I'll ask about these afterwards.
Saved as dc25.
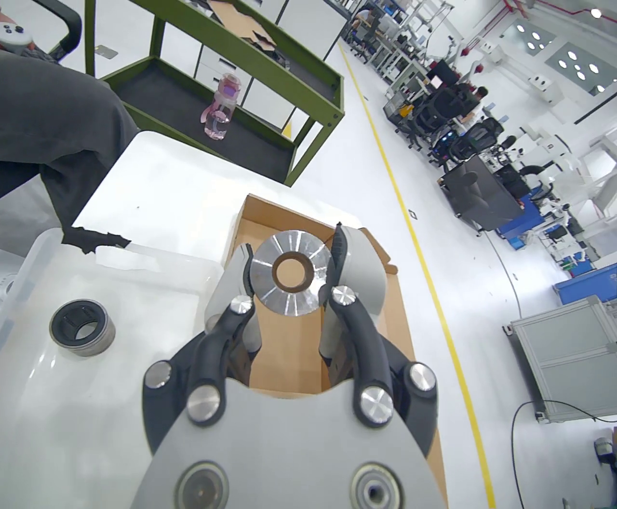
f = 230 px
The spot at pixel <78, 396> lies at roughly 251 mm from the camera.
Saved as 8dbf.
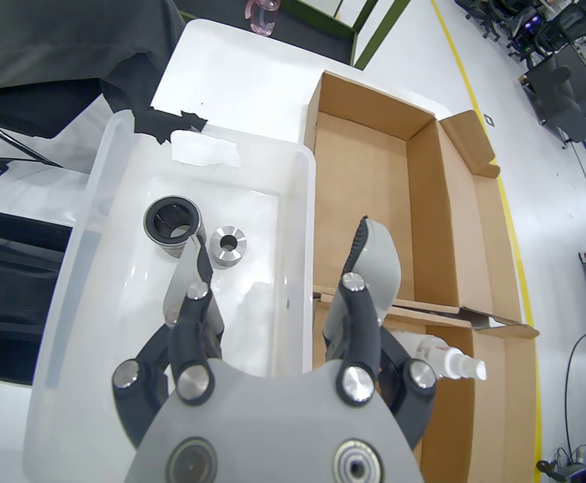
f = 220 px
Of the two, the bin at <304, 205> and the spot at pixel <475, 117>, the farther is the spot at pixel <475, 117>.
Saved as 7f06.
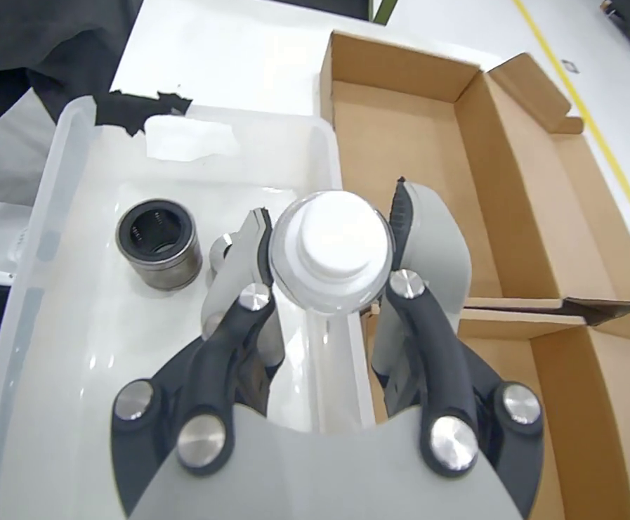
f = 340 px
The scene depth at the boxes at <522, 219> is 341 mm.
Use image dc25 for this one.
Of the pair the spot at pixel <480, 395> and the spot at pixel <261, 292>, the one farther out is the spot at pixel <480, 395>.
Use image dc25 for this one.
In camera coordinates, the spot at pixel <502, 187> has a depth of 2884 mm.
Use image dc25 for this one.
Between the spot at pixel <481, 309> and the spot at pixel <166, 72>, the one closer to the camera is the spot at pixel <166, 72>.
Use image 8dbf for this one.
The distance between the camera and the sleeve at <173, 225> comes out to 259 mm.
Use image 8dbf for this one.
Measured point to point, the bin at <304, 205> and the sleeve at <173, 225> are 157 mm apart.
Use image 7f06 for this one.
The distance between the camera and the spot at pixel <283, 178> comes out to 344 mm.
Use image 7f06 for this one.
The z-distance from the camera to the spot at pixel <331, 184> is 260 mm.
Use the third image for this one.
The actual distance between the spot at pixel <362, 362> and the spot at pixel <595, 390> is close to 234 mm.
